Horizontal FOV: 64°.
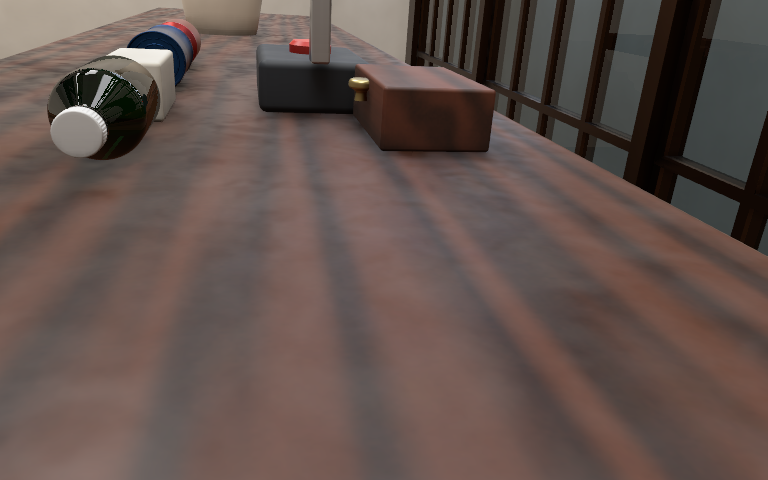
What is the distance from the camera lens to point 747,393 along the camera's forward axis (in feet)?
0.678

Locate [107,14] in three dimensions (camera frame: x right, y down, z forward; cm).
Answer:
(-145.9, -119.0, 324.9)

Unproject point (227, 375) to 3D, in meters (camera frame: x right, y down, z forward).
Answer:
(-0.050, 0.044, 0.198)

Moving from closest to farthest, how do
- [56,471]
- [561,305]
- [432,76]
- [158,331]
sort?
1. [56,471]
2. [158,331]
3. [561,305]
4. [432,76]

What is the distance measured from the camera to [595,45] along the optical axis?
1.545m

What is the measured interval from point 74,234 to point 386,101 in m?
0.249

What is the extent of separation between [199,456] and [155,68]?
1.377 feet

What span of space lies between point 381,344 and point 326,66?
0.418 meters

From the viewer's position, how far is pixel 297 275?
268 millimetres

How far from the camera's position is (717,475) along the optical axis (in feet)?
0.556

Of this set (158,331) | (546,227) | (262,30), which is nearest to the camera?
(158,331)

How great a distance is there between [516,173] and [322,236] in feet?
0.625

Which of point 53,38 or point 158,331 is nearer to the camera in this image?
point 158,331

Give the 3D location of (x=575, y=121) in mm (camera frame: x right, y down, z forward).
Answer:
(512, -317, 1647)

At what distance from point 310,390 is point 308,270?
0.088 metres

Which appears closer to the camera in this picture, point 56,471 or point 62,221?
point 56,471

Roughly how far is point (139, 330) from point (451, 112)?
322mm

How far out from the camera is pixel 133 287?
0.816 feet

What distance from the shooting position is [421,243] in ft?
1.021

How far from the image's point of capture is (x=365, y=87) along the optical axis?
0.516 metres

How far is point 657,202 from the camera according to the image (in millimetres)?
402

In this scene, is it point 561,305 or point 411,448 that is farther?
point 561,305

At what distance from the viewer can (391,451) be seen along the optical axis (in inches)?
6.69
